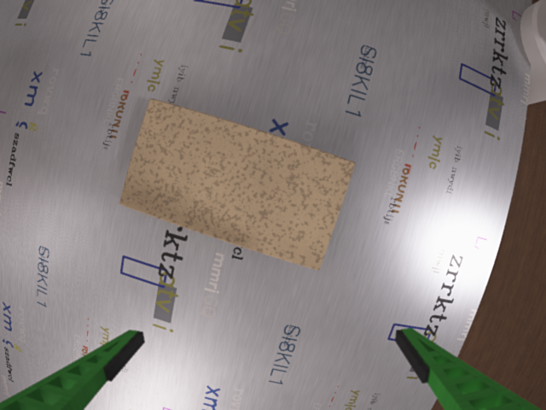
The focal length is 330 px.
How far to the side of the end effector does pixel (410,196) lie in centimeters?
9.3 cm to the right to line up with pixel (410,196).

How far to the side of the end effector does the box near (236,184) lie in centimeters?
2.2 cm to the left to line up with the box.

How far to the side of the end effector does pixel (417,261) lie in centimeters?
10.1 cm to the right to line up with pixel (417,261).

